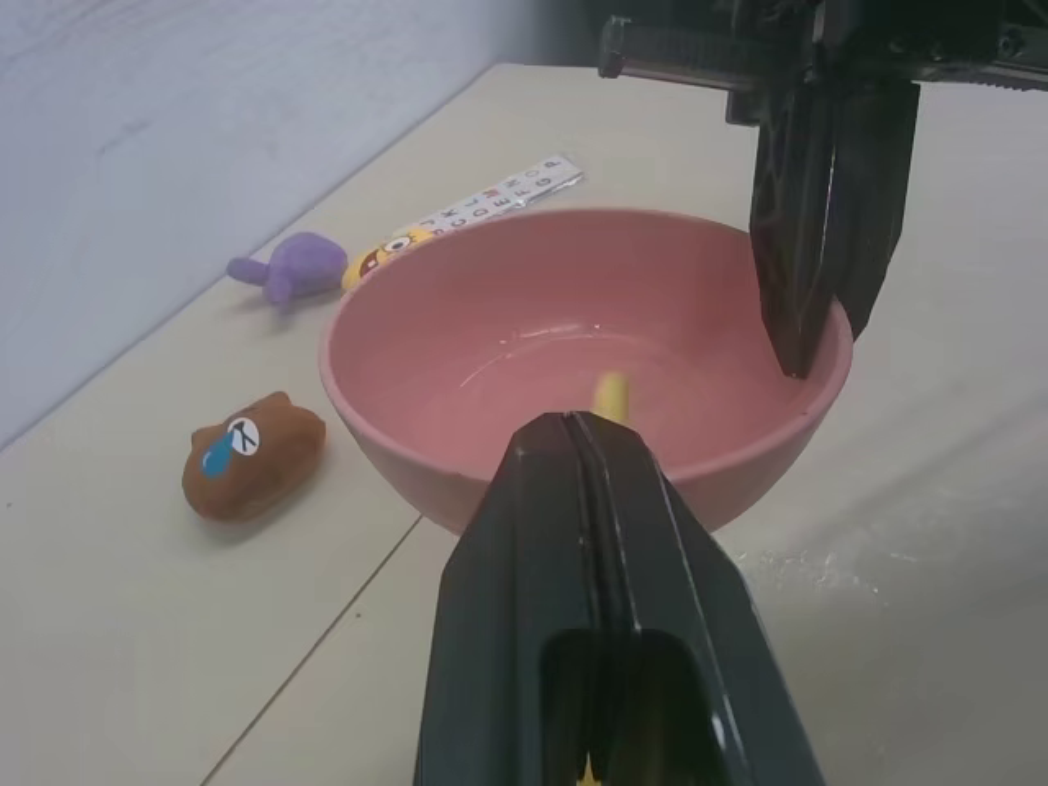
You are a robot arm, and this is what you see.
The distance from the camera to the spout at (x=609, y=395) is 19 cm.
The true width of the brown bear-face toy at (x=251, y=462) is 6 cm.
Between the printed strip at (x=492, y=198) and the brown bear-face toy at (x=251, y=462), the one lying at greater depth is the printed strip.
